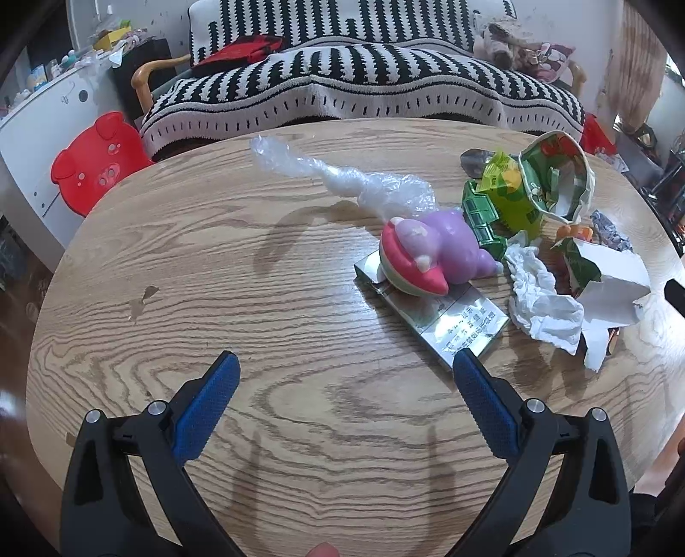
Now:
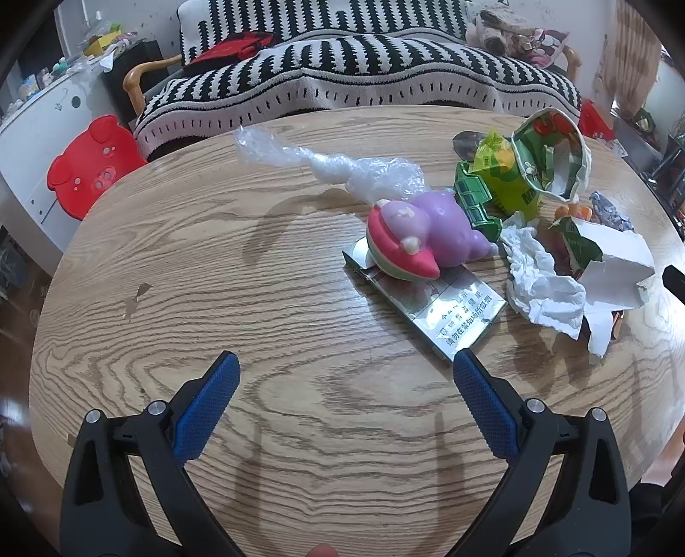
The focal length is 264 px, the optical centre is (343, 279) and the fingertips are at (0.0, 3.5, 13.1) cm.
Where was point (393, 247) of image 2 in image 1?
[406, 264]
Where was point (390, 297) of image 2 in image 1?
[399, 311]
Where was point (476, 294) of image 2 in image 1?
[481, 310]
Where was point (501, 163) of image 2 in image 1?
[507, 184]
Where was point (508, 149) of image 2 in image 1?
[515, 169]
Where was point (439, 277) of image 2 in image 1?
[448, 294]
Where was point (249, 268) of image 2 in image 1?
[260, 277]
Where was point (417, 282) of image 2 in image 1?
[426, 297]
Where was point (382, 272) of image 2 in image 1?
[392, 287]
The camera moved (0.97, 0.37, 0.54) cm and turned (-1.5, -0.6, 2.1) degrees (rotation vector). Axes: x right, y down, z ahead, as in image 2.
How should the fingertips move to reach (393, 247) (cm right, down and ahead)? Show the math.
Same point in image 1: (406, 264)
Lens distortion: small
Without the rotation = (406, 264) rotated by (1.5, 0.6, -2.1) degrees = (408, 255)
Disparity in x = 408 − 393 = 15 px
Pixels from centre = 408 − 343 = 65 px
Depth = (focal length × move right − pixels from centre × move ahead) / disparity = (264 × 0.97 − 65 × 0.54) / 15 = (256.08 − 35.1) / 15 = 220.98 / 15 = 14.7 cm
Right of the camera = (x − centre x) × depth / focal length = (393 − 343) × 14.7 / 264 = 2.8 cm
Down from the camera = (y − centre y) × depth / focal length = (247 − 279) × 14.7 / 264 = -1.8 cm
Offset = (right, down, depth) − fingertips = (2.8, -1.8, 14.7) − (0.0, 3.5, 13.1) = (2.8, -5.3, 1.6) cm
If I closed now, would that point be between the fingertips? no
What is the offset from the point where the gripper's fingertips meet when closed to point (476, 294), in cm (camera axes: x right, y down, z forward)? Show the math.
Same point in image 1: (481, 310)
Lens distortion: too large to triangulate
Depth ≈ 15.4 cm
Right of the camera ≈ 8.6 cm
Down from the camera ≈ 1.0 cm
Offset = (right, down, depth) − fingertips = (8.6, 1.0, 15.4) − (0.0, 3.5, 13.1) = (8.6, -2.5, 2.3) cm
If I closed now, would that point be between the fingertips? no
